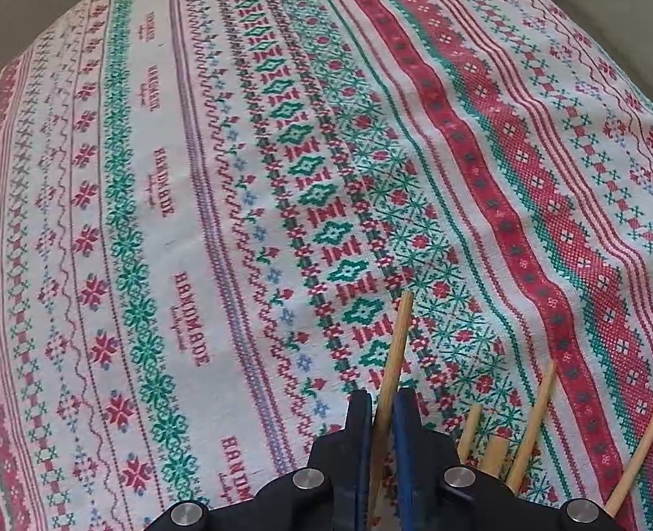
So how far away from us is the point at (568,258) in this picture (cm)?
14.6 cm

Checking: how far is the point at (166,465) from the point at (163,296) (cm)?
7.1 cm

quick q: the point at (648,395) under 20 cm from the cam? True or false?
True

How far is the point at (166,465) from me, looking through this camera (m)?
0.138 m

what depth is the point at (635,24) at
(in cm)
40.8 cm

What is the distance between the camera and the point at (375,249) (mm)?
159 mm

